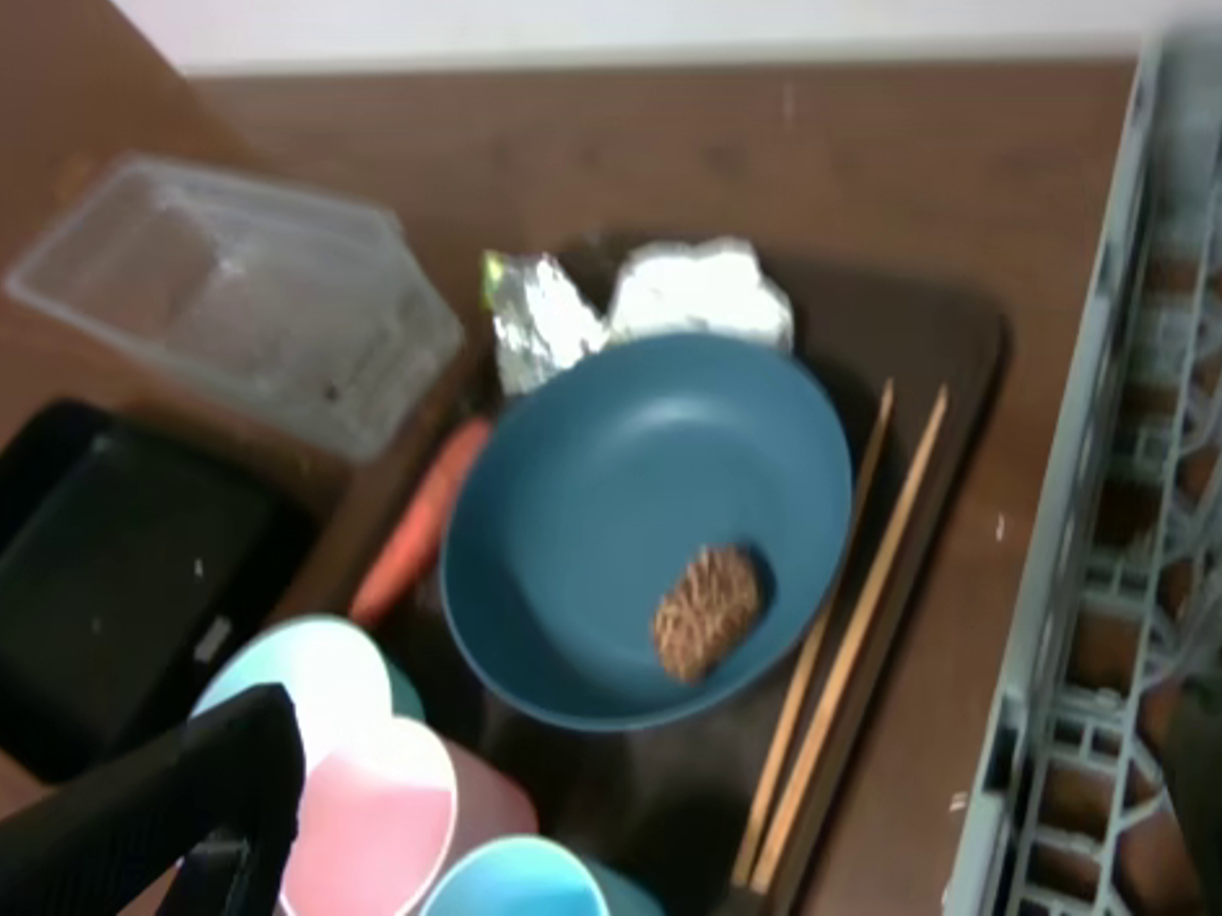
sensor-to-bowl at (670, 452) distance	18 inches.
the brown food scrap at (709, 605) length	2 inches.
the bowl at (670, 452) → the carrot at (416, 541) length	6 inches.
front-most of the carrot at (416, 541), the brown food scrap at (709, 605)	The brown food scrap.
